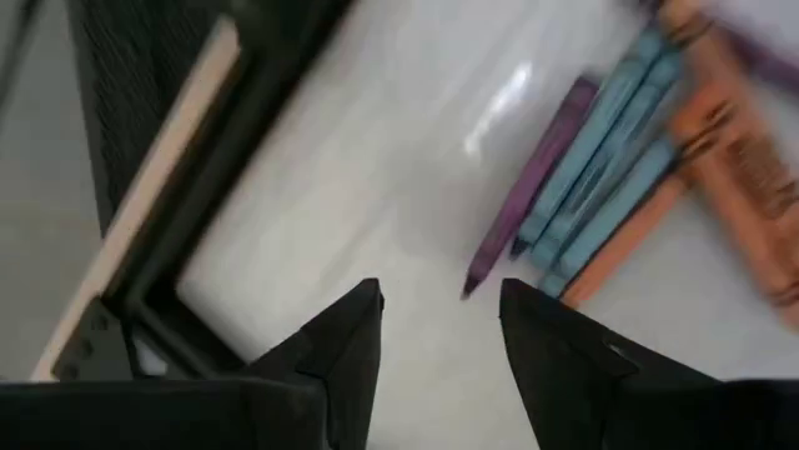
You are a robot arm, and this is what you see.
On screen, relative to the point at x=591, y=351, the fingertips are higher.
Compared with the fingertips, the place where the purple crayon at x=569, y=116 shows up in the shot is higher.
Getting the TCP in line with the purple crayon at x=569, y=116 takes 4.8 cm to the right and 4.4 cm up.
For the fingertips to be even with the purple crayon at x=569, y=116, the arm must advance 4.9 cm.
